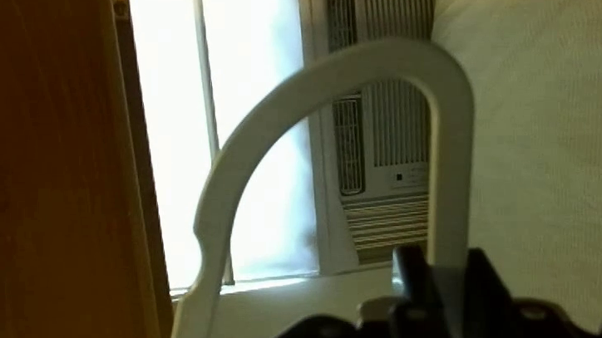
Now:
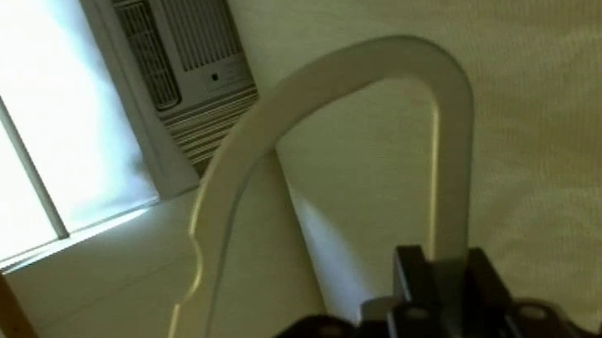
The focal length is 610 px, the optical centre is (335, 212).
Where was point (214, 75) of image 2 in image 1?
[399, 176]
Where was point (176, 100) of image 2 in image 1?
[360, 190]
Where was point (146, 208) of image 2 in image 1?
[306, 278]
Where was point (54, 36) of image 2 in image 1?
hidden
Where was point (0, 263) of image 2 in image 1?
[172, 291]
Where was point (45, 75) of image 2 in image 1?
hidden
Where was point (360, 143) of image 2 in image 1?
[527, 272]
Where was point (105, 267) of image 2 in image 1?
[255, 322]
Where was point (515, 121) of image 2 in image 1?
out of view
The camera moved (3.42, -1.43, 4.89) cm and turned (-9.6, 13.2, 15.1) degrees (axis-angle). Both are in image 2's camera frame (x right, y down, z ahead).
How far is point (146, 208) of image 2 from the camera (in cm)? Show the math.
In image 1: (306, 278)
Lens distortion: small
Without the rotation = (306, 278) rotated by (9.6, -13.2, -15.1) degrees = (168, 201)
Shift in x = 168 − 146 = 22 px
Pixels from centre = 168 − 335 = -167 px
Depth = (focal length × move right − pixels from centre × move ahead) / shift = (610 × 3.42 − (-167) × 4.89) / 22 = (2086.2 − (-816.63)) / 22 = 2902.83 / 22 = 131.9 cm
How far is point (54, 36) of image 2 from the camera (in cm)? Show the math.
In image 1: hidden, so can't triangulate
Depth ≈ 116.1 cm
